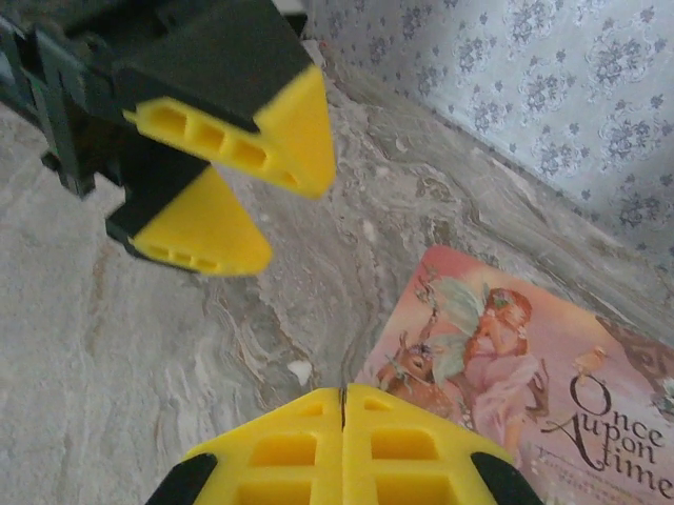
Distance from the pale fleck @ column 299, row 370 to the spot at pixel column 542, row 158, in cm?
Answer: 44.0 cm
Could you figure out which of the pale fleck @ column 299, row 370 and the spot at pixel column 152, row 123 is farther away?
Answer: the pale fleck @ column 299, row 370
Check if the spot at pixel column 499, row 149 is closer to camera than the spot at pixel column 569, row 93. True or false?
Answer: false
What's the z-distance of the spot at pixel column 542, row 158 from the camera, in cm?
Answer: 55.3 cm
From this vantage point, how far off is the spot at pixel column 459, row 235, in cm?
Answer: 46.7 cm
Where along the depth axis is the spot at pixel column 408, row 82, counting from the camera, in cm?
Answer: 67.5 cm
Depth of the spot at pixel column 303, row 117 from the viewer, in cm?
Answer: 12.6 cm
